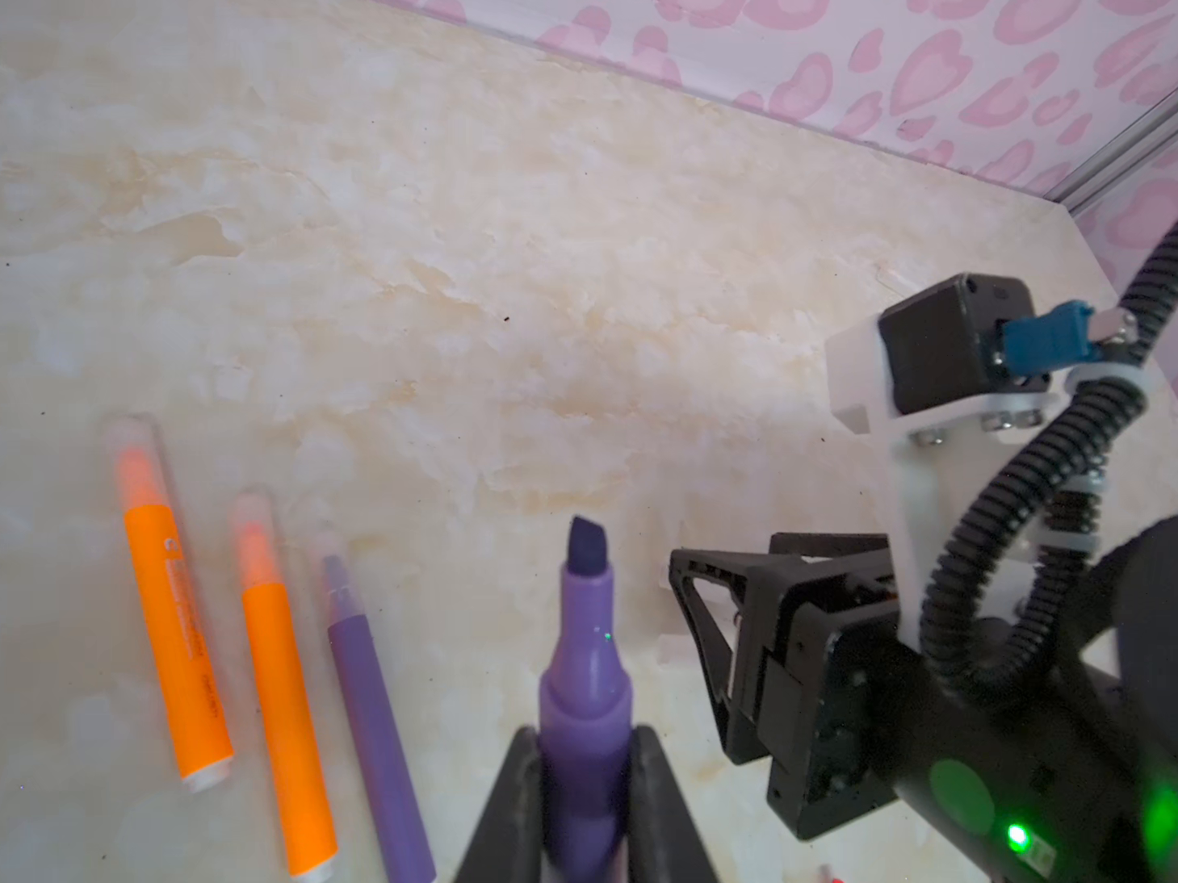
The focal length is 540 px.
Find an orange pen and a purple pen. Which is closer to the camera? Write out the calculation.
Orange pen: pixel (194, 716), depth ≈ 18.7 cm
Purple pen: pixel (588, 692), depth ≈ 8.0 cm
Compare the depths: 8.0 < 18.7
Closer to the camera: purple pen
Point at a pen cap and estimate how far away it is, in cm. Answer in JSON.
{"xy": [130, 430], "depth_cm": 22.5}
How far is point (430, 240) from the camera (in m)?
0.316
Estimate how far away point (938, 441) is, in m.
0.144
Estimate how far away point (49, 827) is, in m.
0.173
